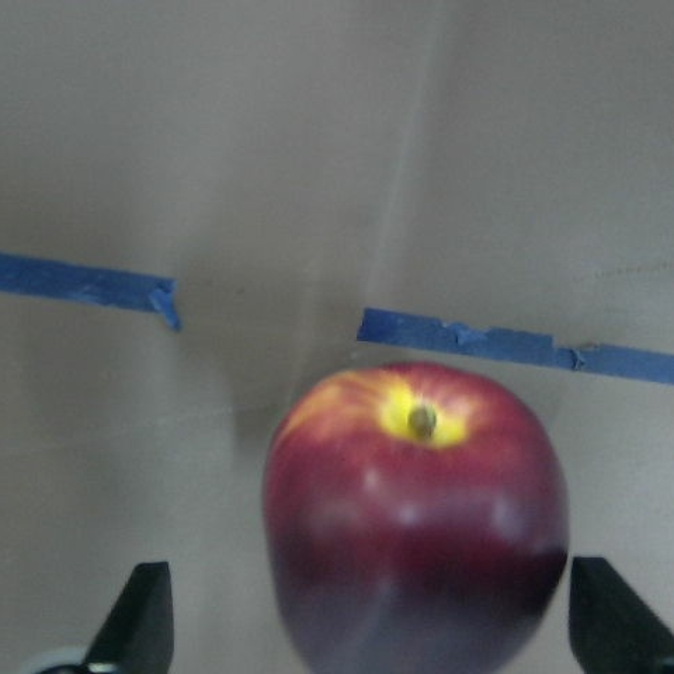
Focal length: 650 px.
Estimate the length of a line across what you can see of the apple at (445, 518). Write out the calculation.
True span ≈ 7.5 cm
Opposite edges: (264, 518), (566, 518)
Span in the image = 566 - 264 = 302 px
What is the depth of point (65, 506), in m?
0.185
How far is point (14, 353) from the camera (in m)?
0.166
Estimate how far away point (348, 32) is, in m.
0.151
